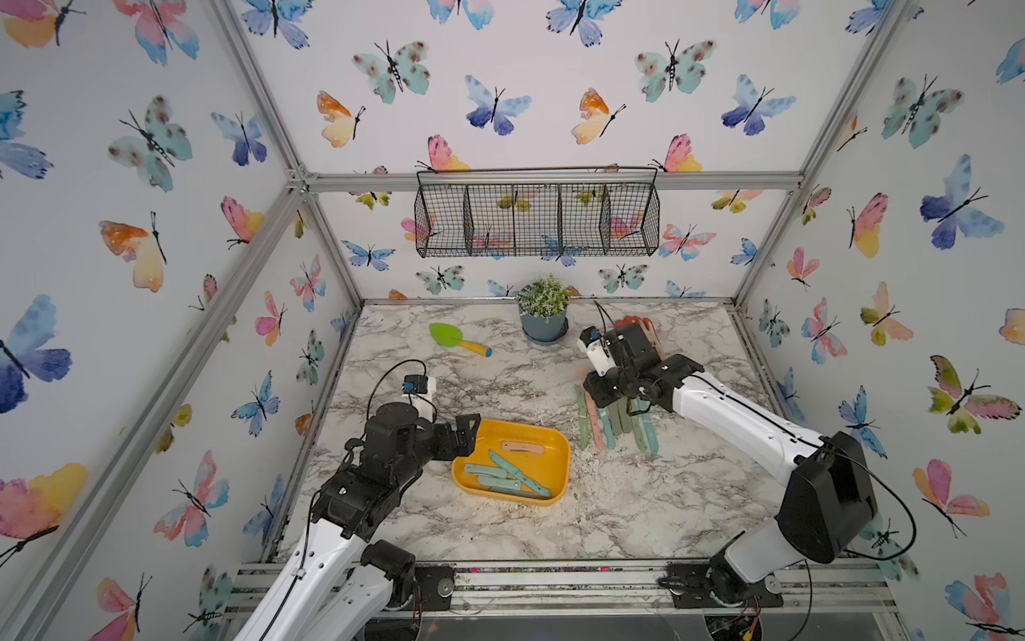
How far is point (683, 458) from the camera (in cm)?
92.3
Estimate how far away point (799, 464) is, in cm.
44.7
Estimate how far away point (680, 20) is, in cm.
73.8
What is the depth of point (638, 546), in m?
0.808
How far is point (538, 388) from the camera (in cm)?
103.7
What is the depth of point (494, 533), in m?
0.821
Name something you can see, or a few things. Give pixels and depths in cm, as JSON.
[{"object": "green toy garden trowel", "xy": [449, 335], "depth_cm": 115.5}, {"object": "aluminium base rail", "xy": [482, 587], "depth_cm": 76.6}, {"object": "potted green plant", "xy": [544, 303], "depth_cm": 101.2}]
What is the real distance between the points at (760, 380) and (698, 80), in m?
0.741
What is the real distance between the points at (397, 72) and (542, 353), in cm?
71.2
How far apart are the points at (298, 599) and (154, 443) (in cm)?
30.9
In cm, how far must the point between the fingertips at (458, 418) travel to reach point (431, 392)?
11.3
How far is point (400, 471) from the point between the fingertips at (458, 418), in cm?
19.2
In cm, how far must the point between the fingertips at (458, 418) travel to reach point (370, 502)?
26.7
